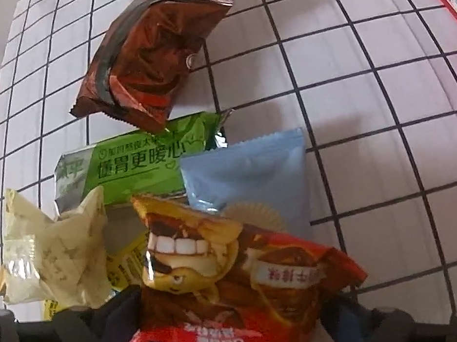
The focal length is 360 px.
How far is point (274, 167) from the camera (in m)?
0.17
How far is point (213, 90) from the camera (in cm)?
21.5
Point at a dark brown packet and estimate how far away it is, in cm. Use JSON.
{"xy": [140, 65], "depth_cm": 18.2}
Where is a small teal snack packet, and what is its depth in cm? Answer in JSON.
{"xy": [254, 181], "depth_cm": 16.7}
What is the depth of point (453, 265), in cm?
15.3
